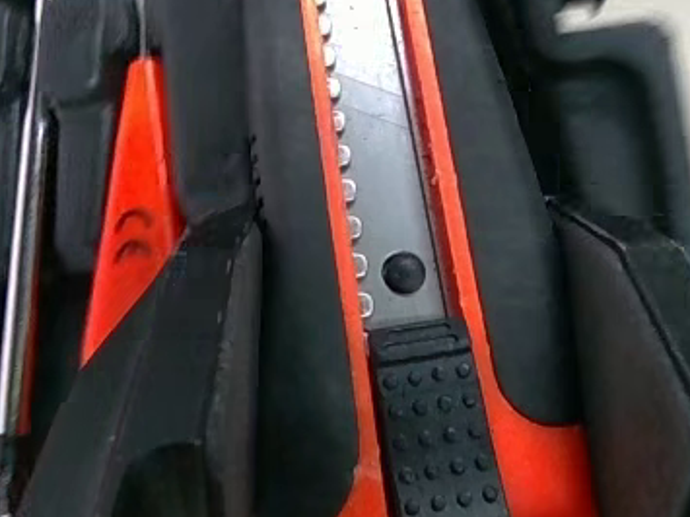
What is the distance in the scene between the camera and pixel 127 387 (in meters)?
0.07

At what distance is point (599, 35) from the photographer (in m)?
0.10

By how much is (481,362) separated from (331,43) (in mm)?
48

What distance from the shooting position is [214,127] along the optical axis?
0.11 m

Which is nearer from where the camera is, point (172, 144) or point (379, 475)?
point (379, 475)

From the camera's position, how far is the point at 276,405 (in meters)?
0.09

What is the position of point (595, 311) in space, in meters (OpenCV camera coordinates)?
(0.028, 0.006, 0.088)

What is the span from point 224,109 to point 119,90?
2.3cm

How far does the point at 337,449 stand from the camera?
8.7cm

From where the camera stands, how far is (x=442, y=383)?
0.09 metres

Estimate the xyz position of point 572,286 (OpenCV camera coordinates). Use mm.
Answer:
(28, 3, 95)

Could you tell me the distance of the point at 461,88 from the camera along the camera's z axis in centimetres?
10.2

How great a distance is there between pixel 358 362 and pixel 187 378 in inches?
1.08

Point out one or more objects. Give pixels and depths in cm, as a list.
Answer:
- utility knife (389, 241): 9.9 cm

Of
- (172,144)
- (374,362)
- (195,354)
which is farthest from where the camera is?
(172,144)

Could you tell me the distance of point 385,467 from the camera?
8.9cm

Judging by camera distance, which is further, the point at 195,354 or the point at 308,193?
the point at 308,193
